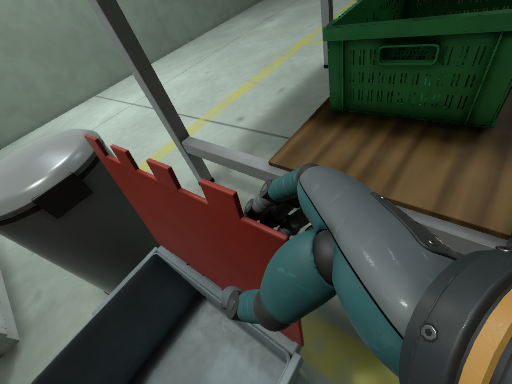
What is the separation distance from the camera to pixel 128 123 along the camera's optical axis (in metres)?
1.462

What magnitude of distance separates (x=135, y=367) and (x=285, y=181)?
1.843 ft

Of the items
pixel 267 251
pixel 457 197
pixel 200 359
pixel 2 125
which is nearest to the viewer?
pixel 267 251

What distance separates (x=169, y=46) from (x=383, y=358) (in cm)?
298.1

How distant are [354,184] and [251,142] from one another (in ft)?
2.902

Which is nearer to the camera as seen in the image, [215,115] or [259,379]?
[259,379]

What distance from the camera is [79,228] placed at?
44.2cm

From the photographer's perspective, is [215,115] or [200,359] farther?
[215,115]

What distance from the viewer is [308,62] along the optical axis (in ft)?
4.504

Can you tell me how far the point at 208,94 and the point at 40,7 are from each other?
4.811 feet

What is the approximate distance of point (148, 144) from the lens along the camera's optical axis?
120.0 centimetres

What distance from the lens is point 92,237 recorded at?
1.523ft

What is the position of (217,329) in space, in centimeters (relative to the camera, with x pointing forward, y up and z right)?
(51.5, -29.5, -8.3)

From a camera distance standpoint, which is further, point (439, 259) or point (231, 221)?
point (231, 221)

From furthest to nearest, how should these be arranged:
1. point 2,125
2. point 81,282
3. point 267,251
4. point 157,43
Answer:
point 157,43 > point 2,125 > point 81,282 > point 267,251

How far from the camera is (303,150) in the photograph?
20.34 inches

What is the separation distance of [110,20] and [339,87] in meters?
0.505

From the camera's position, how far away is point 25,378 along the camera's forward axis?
556 millimetres

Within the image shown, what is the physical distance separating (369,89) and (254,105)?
75.3 centimetres

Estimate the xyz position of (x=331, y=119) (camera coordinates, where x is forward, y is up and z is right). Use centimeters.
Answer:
(56.7, 17.1, 17.9)

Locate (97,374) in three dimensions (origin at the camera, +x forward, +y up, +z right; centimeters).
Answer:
(42.4, -32.3, -28.0)

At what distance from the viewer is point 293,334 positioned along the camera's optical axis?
0.273 meters

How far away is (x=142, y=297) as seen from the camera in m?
0.454
